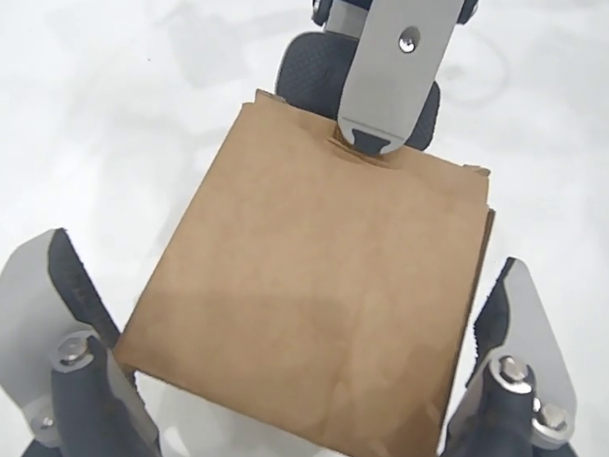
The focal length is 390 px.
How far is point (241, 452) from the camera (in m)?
0.15
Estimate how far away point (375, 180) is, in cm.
11.5
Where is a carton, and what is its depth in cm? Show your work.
Location: (324, 294)
Opposite edges: (176, 229), (464, 329)
Size in the image = √((464 - 176)² + (329 - 229)²) = 305 px
Physical size ≈ 8.0 cm
Depth = focal length · physical size / size in the image = 390 · 8.0 / 305 = 10.2 cm
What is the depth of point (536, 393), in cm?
7.9
